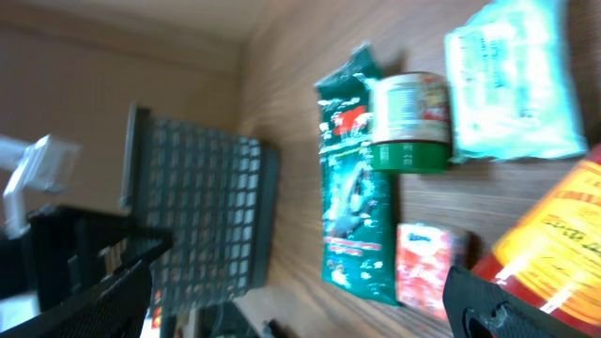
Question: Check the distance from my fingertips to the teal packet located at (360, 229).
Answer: about 26.9 centimetres

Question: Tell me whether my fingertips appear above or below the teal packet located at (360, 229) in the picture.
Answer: below

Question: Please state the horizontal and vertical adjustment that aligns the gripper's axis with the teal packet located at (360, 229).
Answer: right by 7.1 centimetres, down by 13.9 centimetres

